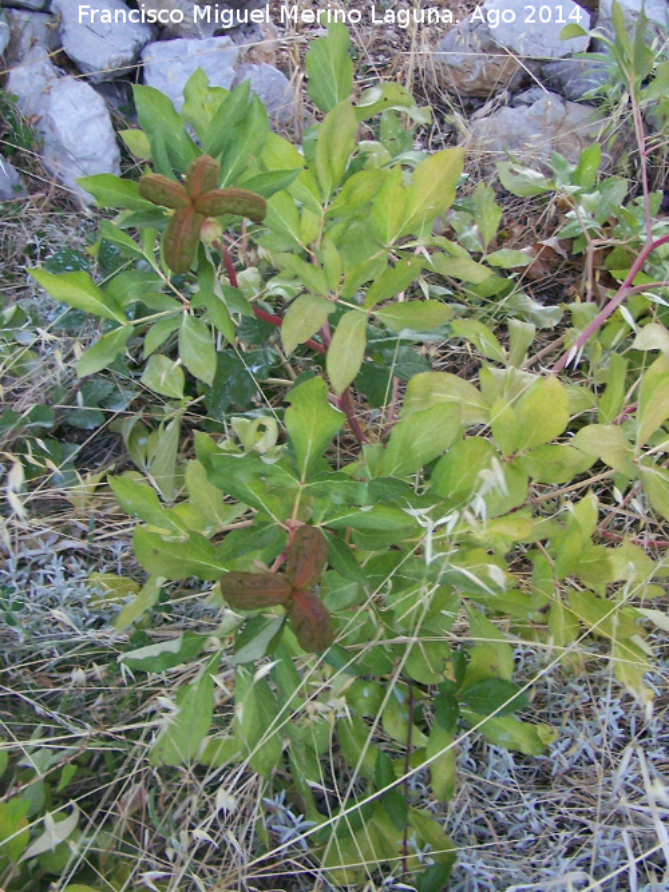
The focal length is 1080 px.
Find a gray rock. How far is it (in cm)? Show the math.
Position in the image: (66, 121)
Opposite edges: (27, 54), (91, 202)
Size in pixels = sqrt((91 - 27)^2 + (202 - 54)^2) = 161 px
Real size ≈ 16.1 cm
Depth = focal length * real size / size in pixels = 1080 * 16.1 / 161 = 108.0 cm
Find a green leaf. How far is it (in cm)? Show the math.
Position in the image: (187, 722)
Opposite edges: (166, 764), (217, 657)
Size in pixels = sqrt((217 - 166)^2 + (764 - 657)^2) = 119 px
Real size ≈ 6.5 cm
Depth = focal length * real size / size in pixels = 1080 * 6.5 / 119 = 59.0 cm
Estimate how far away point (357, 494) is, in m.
0.566
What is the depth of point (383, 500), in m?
0.588
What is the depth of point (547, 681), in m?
0.711
